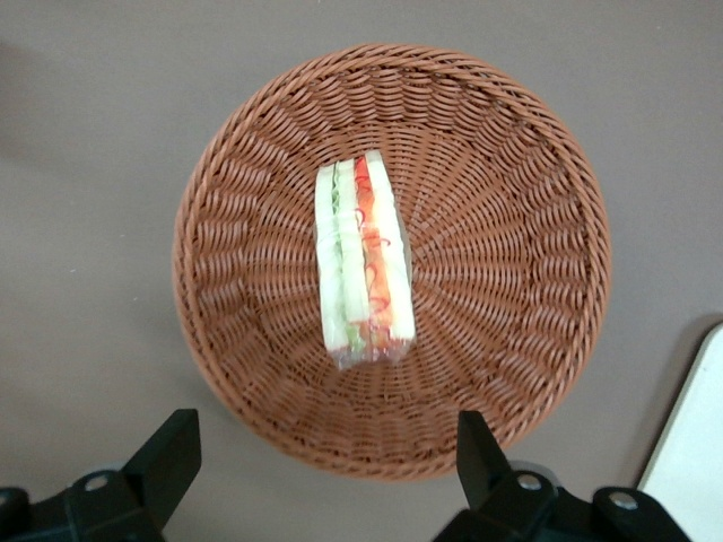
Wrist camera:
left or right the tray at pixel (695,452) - Right
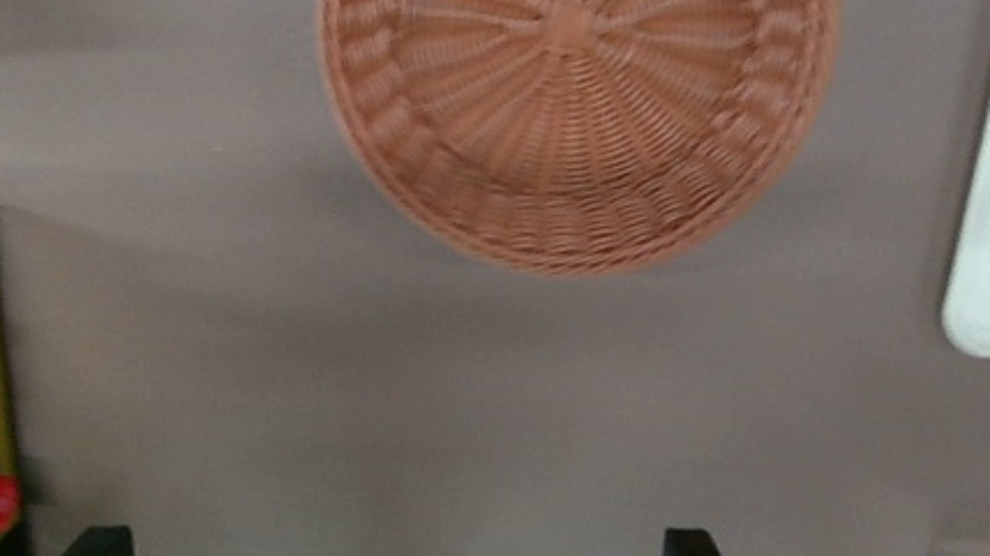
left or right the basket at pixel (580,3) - Right
